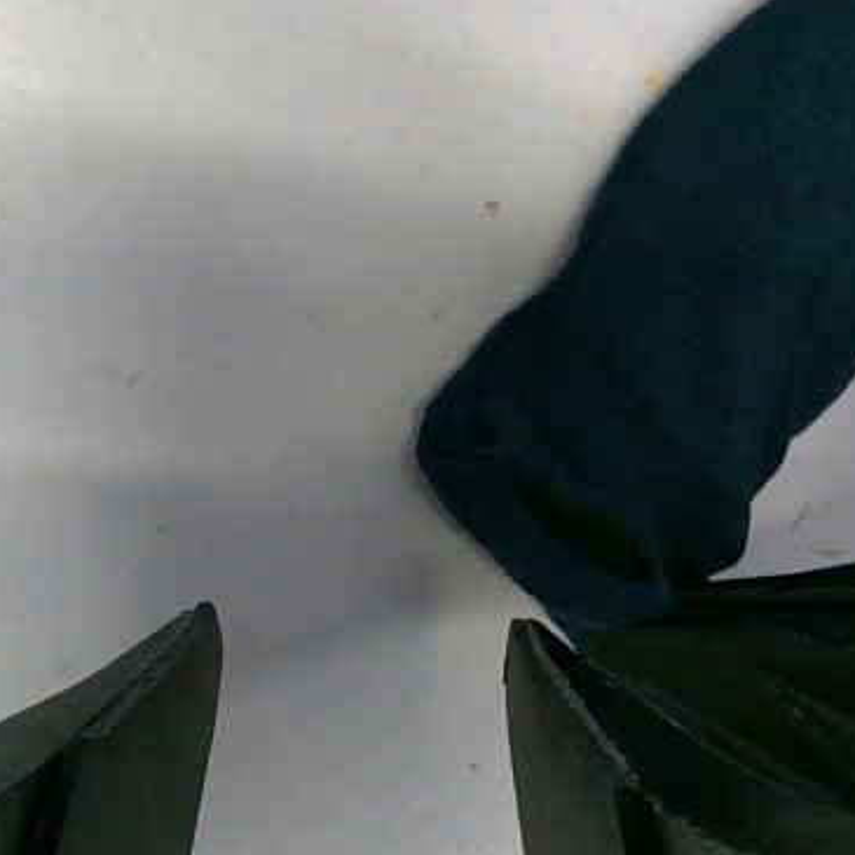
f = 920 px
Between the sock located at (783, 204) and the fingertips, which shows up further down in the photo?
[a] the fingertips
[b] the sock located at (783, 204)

a

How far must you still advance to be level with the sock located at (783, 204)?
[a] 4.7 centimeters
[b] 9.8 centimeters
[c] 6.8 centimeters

b

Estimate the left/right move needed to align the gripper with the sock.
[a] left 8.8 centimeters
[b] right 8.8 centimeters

b

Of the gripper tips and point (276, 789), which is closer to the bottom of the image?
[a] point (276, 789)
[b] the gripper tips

a

